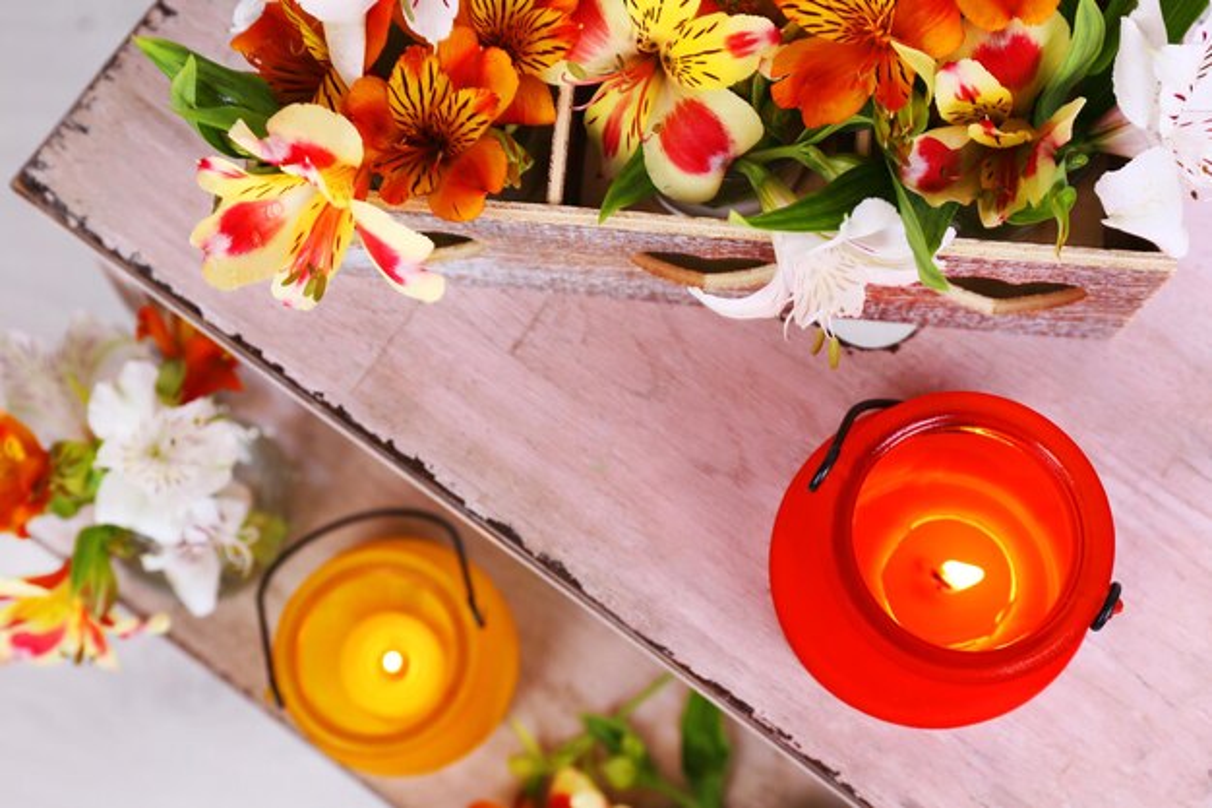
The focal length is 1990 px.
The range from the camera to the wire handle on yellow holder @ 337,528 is 28 inches.
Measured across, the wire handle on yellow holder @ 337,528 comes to 3 inches.
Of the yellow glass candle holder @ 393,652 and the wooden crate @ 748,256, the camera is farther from the yellow glass candle holder.
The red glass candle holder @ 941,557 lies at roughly 22 inches from the camera.
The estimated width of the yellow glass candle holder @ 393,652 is 4 inches.
